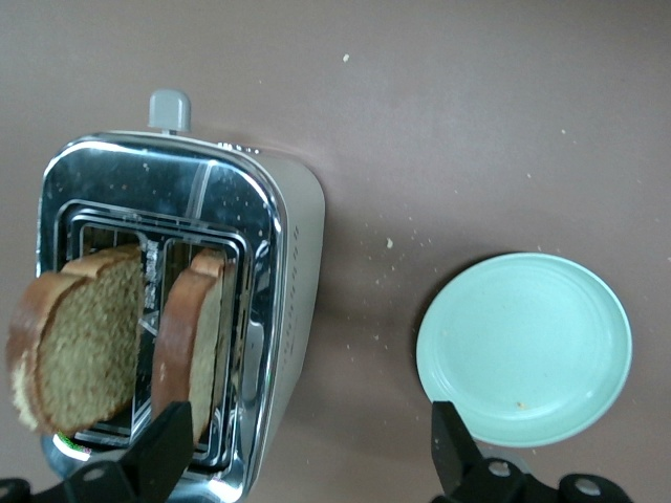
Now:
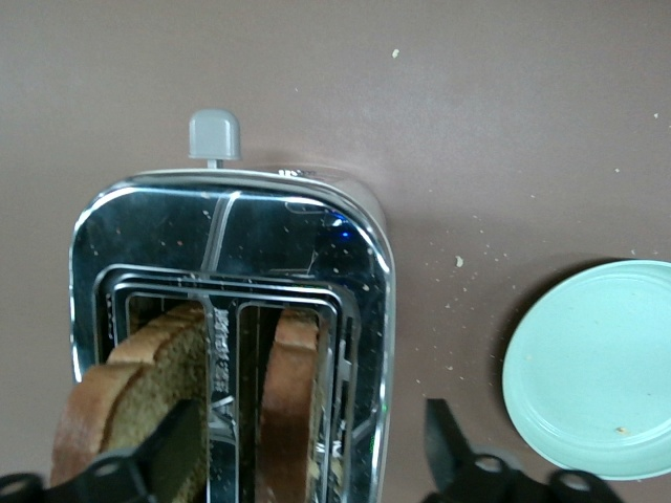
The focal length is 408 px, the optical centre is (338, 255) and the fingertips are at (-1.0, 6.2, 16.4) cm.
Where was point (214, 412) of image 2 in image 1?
[142, 324]
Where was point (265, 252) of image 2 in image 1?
[187, 199]
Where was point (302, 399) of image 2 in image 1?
[194, 304]
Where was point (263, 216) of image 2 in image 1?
[187, 171]
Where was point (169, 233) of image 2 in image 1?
[116, 178]
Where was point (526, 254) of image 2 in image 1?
[448, 242]
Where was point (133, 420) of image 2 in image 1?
[74, 317]
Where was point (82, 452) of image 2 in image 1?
[30, 329]
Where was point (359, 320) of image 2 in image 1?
[255, 258]
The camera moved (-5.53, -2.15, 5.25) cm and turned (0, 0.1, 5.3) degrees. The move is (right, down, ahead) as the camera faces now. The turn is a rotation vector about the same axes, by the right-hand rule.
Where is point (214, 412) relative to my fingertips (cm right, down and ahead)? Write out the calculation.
Match in image 1: (142, 324)
Lens distortion: small
Corrected for the turn = (142, 324) rotated by (0, -0.1, -5.3) degrees = (148, 342)
Parallax in y = 342 − 412 = -70 px
Pixels from centre = 342 − 255 = 87 px
Depth = (focal length × move down − pixels from centre × move ahead) / parallax = (408 × (-2.15) − 87 × 5.25) / (-70) = (-877.2 − 456.75) / (-70) = -1333.95 / (-70) = 19.1 cm
Right of the camera = (x − centre x) × depth / focal length = (214 − 338) × 19.1 / 408 = -5.8 cm
Down from the camera = (y − centre y) × depth / focal length = (412 − 255) × 19.1 / 408 = 7.3 cm
Offset = (right, down, depth) − fingertips = (-5.8, 7.3, 19.1) − (-1.0, 6.2, 16.4) = (-4.8, 1.1, 2.7) cm
If I closed now, would that point be between the fingertips? no
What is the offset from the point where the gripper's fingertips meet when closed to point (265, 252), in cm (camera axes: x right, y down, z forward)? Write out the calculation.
Match in image 1: (187, 199)
Lens distortion: small
Corrected for the turn = (187, 199) rotated by (0, -0.1, -5.3) degrees = (182, 213)
Parallax in x = 182 − 265 = -83 px
Pixels from centre = 182 − 338 = -156 px
Depth = (focal length × move right − pixels from centre × move ahead) / parallax = (408 × (-5.53) − (-156) × 5.25) / (-83) = (-2256.24 − (-819)) / (-83) = -1437.24 / (-83) = 17.3 cm
Right of the camera = (x − centre x) × depth / focal length = (265 − 338) × 17.3 / 408 = -3.1 cm
Down from the camera = (y − centre y) × depth / focal length = (252 − 255) × 17.3 / 408 = -0.1 cm
Offset = (right, down, depth) − fingertips = (-3.1, -0.1, 17.3) − (-1.0, 6.2, 16.4) = (-2.1, -6.3, 0.9) cm
If I closed now, would that point be between the fingertips? no
